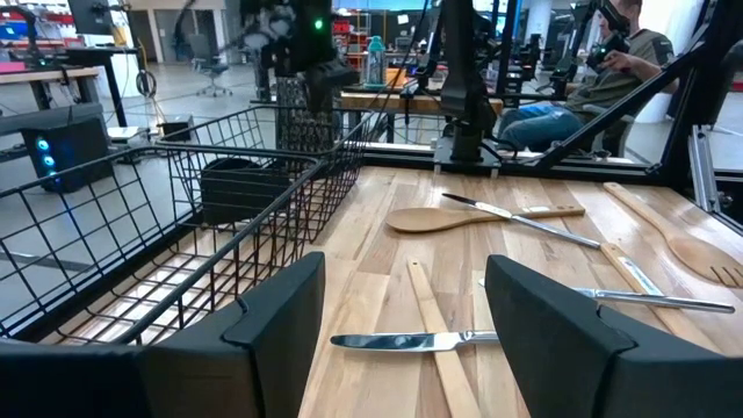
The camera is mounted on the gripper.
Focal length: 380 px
| the knife @ 439,341 distance from viewpoint (inches) | 12.3 |
| alignment offset from the gripper's centerline to the wooden handle @ 457,390 (inches) | right: 2.0 and down: 6.2 |
| side shift to align with the knife @ 439,341 (inches) | right: 1.7 |
| the wooden handle @ 457,390 forward distance from tips along the gripper's pointing direction (inches) | 4.5 |
| vertical error from the gripper axis to the knife @ 439,341, wrist view (inches) | down: 6.0 |
